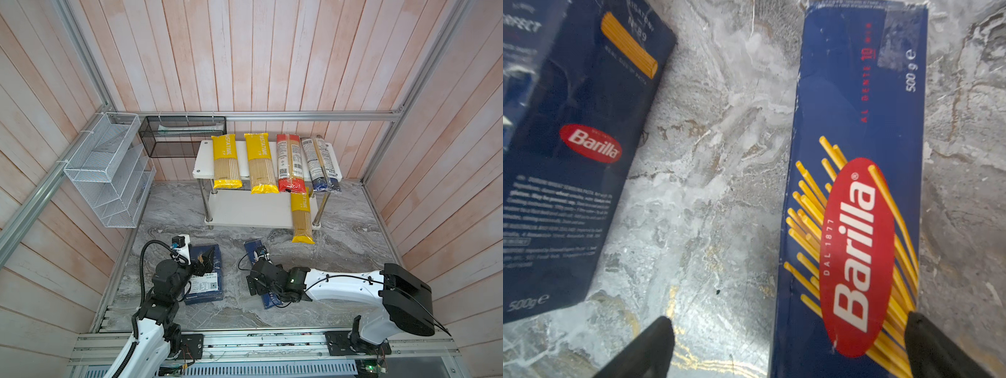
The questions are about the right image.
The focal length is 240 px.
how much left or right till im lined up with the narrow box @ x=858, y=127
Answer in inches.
Estimate: 1.5 inches to the right.
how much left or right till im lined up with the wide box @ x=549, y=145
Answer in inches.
Estimate: 4.6 inches to the left.
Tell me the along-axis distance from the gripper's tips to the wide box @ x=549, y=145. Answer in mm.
59 millimetres.
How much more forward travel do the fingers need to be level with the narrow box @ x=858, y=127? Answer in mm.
61 millimetres ahead.
